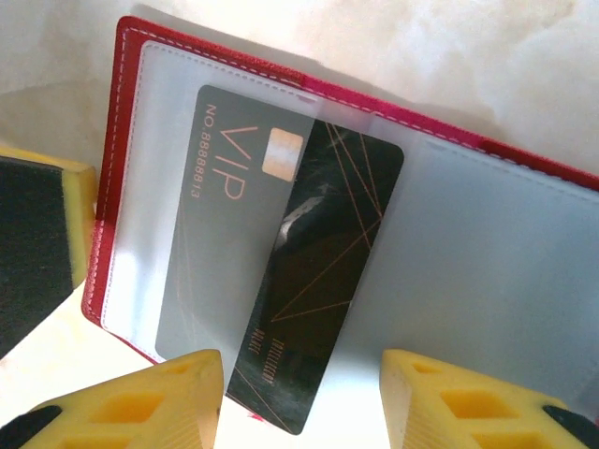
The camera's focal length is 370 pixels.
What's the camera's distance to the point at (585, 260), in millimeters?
about 78 mm
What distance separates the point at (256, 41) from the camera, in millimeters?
about 95 mm
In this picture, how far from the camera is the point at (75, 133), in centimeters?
about 12.6 cm
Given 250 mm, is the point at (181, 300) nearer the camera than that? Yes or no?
yes
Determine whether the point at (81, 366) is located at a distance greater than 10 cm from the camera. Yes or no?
yes
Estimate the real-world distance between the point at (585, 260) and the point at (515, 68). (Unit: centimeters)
about 4.3 cm
